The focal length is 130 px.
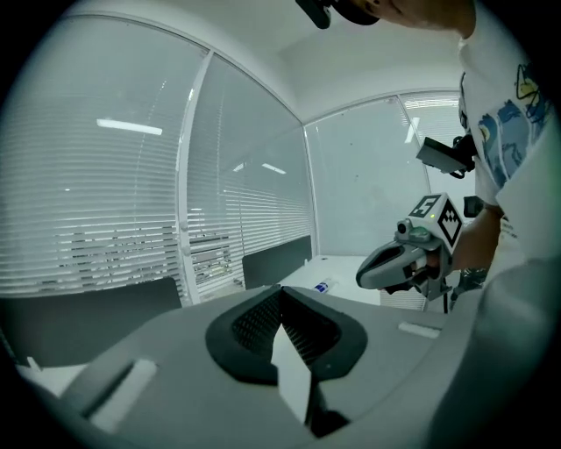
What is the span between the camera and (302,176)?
130.3 centimetres

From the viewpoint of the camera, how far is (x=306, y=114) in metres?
1.379

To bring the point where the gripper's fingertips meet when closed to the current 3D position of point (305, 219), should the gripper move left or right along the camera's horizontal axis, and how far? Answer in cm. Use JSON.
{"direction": "right", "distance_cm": 23.3}

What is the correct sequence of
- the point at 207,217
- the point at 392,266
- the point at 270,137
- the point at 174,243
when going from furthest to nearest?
the point at 270,137 → the point at 207,217 → the point at 174,243 → the point at 392,266

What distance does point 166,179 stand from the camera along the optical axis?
0.388 metres

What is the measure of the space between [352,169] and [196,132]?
1295mm

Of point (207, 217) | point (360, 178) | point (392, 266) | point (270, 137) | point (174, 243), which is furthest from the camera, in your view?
point (360, 178)

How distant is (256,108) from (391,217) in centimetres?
144.6

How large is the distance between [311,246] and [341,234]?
1.127 ft

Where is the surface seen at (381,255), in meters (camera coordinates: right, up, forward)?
(0.172, -0.057, 0.190)

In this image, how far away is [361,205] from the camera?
114.0 cm

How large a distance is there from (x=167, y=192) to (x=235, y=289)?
1.680 feet

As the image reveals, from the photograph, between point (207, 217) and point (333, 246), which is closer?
point (207, 217)

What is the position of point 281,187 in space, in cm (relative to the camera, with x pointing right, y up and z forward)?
(1.1, 26.7, 99.1)

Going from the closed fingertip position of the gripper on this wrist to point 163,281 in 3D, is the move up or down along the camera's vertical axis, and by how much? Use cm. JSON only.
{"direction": "down", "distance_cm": 14.1}

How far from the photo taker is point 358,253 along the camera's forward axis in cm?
117.2

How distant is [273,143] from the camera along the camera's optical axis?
0.950 meters

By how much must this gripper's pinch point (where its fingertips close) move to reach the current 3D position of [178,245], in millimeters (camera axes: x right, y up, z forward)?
(-379, -31, 300)

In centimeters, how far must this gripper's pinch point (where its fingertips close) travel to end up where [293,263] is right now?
88.1

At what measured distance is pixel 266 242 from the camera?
0.809 m

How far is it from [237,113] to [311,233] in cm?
119.6

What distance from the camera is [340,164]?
1.232 metres

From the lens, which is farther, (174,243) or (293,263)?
(293,263)

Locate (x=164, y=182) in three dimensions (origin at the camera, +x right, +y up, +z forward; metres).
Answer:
(-0.423, 0.143, 0.382)

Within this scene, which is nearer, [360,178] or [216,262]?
[216,262]

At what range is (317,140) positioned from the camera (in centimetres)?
135.3

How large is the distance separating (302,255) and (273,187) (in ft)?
1.955
